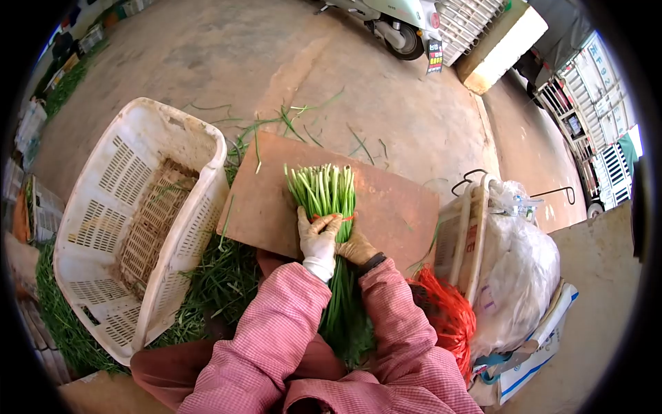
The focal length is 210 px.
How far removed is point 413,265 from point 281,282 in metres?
0.38

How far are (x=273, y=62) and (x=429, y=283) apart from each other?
4.407ft

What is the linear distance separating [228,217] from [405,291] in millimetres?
417

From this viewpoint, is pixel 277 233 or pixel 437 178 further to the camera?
pixel 437 178

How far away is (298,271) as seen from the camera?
0.32m

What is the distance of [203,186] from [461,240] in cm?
70.4

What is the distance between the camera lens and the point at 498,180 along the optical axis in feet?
1.74

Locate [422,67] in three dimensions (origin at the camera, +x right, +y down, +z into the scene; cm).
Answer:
(83.2, -120.5, 135.8)

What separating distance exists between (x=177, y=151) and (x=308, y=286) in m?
0.72

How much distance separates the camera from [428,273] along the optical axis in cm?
51.5

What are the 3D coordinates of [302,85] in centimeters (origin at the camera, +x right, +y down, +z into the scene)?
(-12.3, -68.2, 101.7)

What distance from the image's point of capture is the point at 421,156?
3.464ft

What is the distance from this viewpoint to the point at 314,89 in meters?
1.02

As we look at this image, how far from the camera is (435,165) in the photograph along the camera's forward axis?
106.0 cm

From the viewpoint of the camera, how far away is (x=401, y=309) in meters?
0.32

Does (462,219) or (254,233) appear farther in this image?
(462,219)

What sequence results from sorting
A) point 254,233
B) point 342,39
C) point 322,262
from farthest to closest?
point 342,39 → point 254,233 → point 322,262

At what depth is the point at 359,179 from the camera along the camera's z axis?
56.5cm

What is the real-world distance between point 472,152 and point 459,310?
127.4 centimetres

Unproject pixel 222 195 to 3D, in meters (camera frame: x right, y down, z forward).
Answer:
(-0.317, -0.043, 0.601)

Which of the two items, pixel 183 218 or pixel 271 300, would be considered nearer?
pixel 271 300

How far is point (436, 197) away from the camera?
0.61 meters

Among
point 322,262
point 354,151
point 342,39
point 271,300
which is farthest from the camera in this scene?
point 342,39
